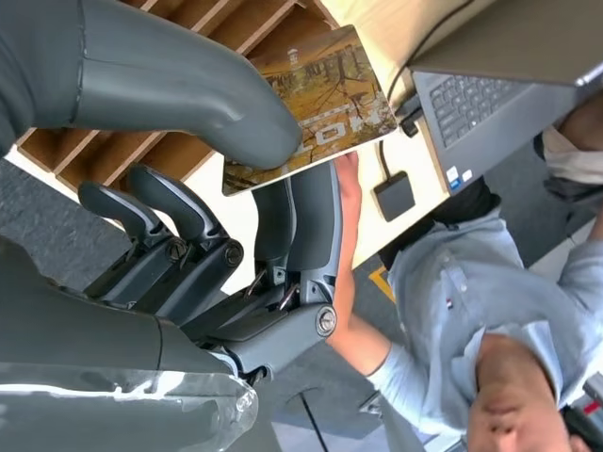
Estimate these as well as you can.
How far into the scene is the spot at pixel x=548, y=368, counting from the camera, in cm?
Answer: 55.0 centimetres or so.
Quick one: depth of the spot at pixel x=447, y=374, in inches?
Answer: Maybe 24.0 inches.
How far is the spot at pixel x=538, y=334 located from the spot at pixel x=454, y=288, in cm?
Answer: Estimated: 13.6 centimetres.
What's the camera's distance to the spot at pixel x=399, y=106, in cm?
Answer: The depth is 47.7 centimetres.
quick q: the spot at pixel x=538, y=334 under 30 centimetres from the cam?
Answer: No.
